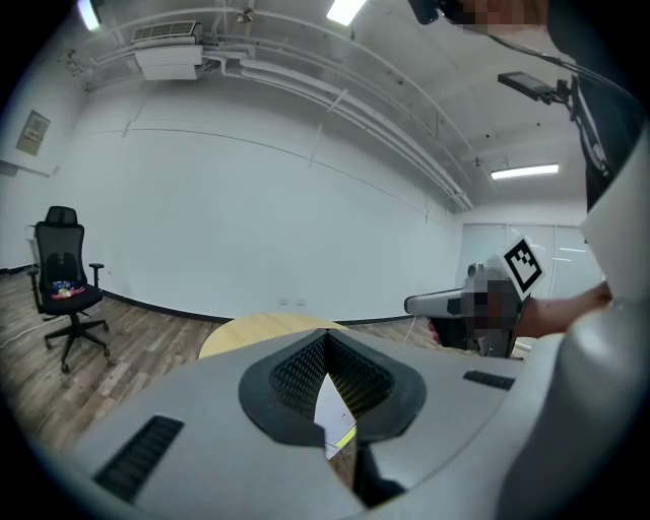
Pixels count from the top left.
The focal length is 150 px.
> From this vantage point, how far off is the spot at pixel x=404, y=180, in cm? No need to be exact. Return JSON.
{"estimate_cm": 251}
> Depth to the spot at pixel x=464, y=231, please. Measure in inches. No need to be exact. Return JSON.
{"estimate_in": 128}
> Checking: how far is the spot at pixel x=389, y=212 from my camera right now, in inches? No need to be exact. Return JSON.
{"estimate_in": 94}
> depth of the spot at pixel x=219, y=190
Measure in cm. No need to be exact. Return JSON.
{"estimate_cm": 141}
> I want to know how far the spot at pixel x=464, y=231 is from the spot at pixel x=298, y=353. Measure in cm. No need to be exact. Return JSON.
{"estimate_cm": 494}
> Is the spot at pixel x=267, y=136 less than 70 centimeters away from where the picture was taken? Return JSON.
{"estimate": false}
